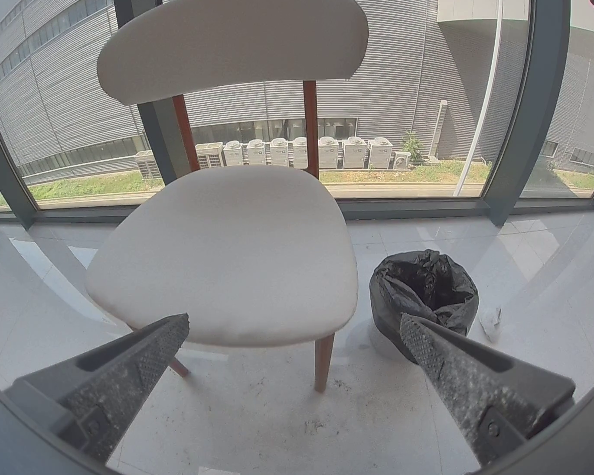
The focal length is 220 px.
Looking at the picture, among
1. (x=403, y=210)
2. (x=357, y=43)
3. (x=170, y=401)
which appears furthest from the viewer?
(x=403, y=210)

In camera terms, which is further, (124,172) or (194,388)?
(124,172)

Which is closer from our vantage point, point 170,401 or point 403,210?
point 170,401

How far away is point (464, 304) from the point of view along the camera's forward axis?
389mm

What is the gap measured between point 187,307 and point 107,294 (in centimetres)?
12.2

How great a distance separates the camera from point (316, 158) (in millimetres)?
483

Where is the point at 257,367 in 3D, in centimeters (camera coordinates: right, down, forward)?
(-8.9, 30.7, 49.2)

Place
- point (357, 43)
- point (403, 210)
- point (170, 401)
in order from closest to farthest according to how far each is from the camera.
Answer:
point (357, 43)
point (170, 401)
point (403, 210)

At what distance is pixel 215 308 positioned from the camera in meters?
0.223

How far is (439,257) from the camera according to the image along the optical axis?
1.590 ft

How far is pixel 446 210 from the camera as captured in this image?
3.124 ft

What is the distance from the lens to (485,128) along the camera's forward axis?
2.447 feet

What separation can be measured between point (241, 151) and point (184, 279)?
72.7cm

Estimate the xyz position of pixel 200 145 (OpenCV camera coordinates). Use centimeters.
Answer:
(-39.8, -37.2, 83.1)

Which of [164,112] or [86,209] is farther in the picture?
[86,209]

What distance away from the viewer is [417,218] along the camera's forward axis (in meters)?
0.980

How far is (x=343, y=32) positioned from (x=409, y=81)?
60.3cm

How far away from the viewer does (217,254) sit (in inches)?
10.87

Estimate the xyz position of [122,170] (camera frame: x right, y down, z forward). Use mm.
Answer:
(-784, -282, 815)

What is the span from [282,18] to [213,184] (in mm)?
302

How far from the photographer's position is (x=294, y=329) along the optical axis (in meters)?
0.211

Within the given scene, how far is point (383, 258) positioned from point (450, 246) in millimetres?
334

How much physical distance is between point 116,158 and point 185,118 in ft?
2.077
